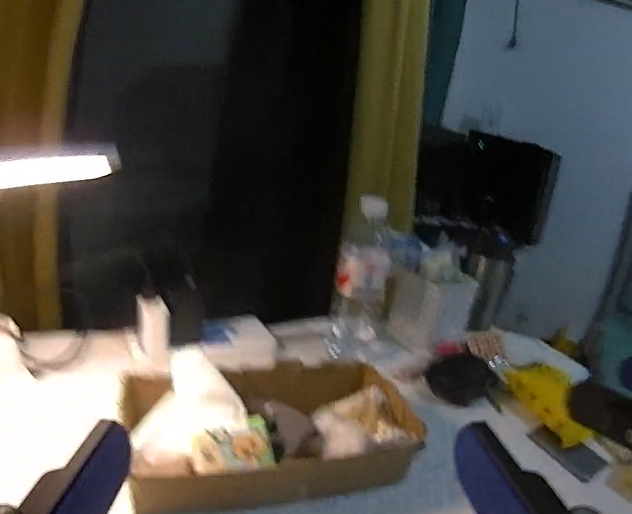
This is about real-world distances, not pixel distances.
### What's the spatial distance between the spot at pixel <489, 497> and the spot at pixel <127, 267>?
95.1 centimeters

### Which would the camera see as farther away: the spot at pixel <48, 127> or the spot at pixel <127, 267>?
the spot at pixel <127, 267>

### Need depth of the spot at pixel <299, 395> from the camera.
44.0 centimeters

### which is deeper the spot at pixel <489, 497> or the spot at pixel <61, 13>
the spot at pixel <61, 13>

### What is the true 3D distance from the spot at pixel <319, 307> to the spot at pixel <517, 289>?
136.1 centimeters

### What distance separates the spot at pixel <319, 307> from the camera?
129.2 centimeters

